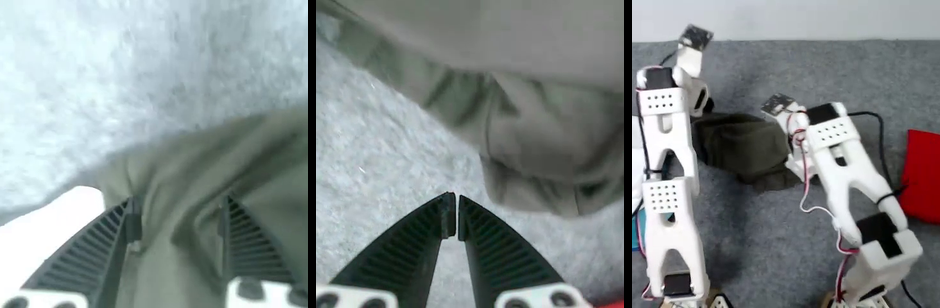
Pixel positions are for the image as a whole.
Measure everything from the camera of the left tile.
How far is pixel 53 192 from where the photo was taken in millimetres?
206

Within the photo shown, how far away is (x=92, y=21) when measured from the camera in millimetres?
193

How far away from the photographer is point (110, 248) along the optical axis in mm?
98

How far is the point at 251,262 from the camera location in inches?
3.43

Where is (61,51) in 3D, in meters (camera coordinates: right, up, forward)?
(-0.063, 0.070, 0.198)

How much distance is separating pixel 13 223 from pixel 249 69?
0.600 feet

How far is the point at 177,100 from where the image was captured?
0.188 metres

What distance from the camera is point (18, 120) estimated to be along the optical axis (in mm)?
207

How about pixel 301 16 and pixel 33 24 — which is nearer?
pixel 301 16

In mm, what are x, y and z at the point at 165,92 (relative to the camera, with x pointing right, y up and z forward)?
(7, 40, 189)

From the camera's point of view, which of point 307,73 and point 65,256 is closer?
point 65,256

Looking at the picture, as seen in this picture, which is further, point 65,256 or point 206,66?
point 206,66

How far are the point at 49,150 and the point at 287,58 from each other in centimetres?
16.6

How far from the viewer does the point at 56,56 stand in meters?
0.199

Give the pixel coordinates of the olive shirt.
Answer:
(274,160)

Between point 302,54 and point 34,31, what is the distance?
0.174 metres

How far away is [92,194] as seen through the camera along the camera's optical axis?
18.2cm

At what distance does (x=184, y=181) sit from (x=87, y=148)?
70 millimetres
